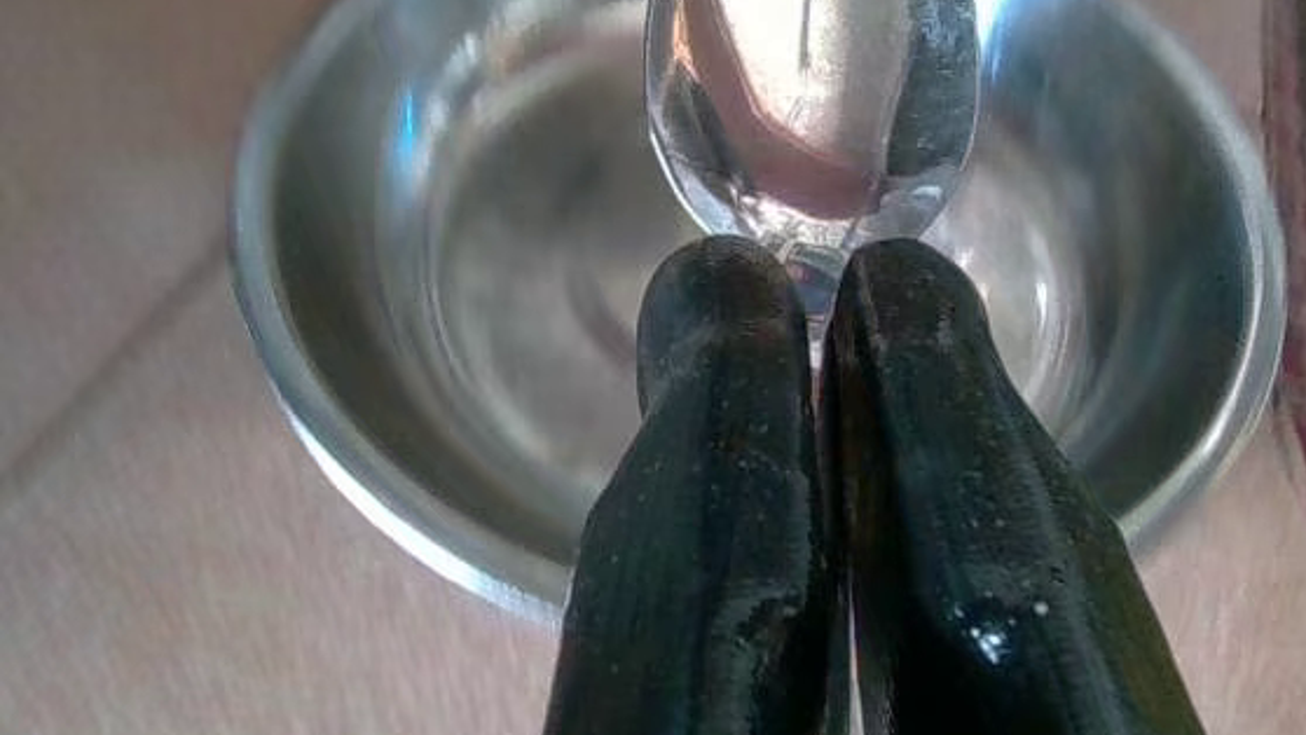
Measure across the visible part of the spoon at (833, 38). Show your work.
Physical size ≈ 4.4 cm
Edge pixels: (647, 38), (974, 38)
Apparent size = 974 − 647 = 327 px
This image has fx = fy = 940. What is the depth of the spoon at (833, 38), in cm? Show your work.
Depth = focal length × physical size ÷ apparent size = 940 × 4.4 ÷ 327 = 12.6 cm
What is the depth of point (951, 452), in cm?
6.5
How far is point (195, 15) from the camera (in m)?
0.21
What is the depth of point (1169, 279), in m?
0.18
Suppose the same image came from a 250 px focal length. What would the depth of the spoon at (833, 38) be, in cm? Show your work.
Depth = focal length × physical size ÷ apparent size = 250 × 4.4 ÷ 327 = 3.4 cm
